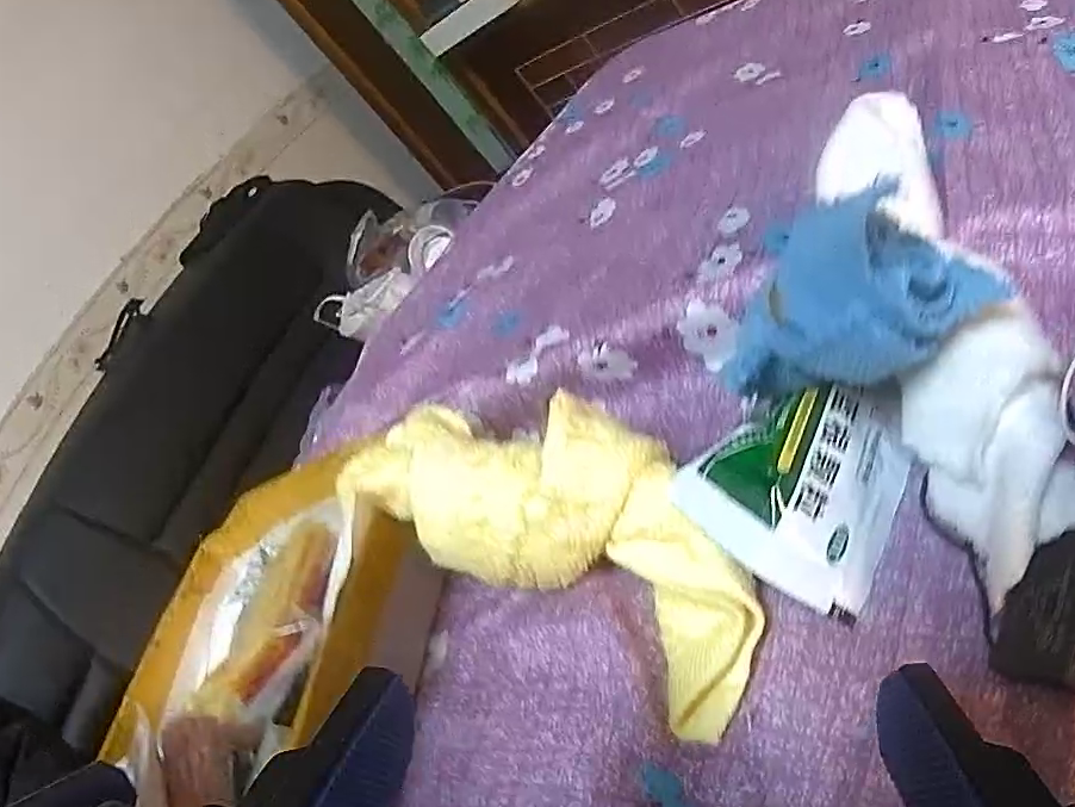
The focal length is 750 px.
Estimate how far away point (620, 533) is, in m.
0.202
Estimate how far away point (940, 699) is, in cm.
9.2
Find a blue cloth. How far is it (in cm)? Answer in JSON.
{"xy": [859, 314], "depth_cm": 15.1}
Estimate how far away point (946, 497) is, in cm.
15.9
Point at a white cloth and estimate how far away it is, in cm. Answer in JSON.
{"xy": [979, 427], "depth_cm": 14.4}
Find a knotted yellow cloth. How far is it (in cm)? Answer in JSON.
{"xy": [561, 522], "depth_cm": 20.3}
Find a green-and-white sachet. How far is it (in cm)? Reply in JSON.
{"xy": [806, 498], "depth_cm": 17.4}
